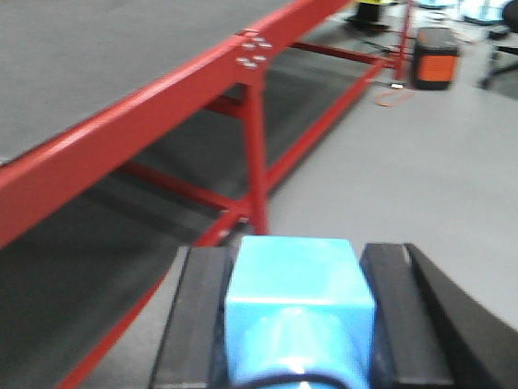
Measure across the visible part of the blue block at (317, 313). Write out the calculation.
True span: about 3.1 cm
Opposite edges: (226, 307), (373, 317)
Apparent span = sqrt((373 - 226)^2 + (317 - 307)^2) = 147 px
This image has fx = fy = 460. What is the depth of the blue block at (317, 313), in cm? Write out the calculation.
Distance from the camera = focal length * true span / apparent span = 460 * 3.1 / 147 = 9.7 cm
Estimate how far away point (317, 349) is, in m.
0.086
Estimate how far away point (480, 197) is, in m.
1.755
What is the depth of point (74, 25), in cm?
117.1
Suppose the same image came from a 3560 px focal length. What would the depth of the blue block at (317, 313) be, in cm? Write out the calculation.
Distance from the camera = focal length * true span / apparent span = 3560 * 3.1 / 147 = 75.1 cm
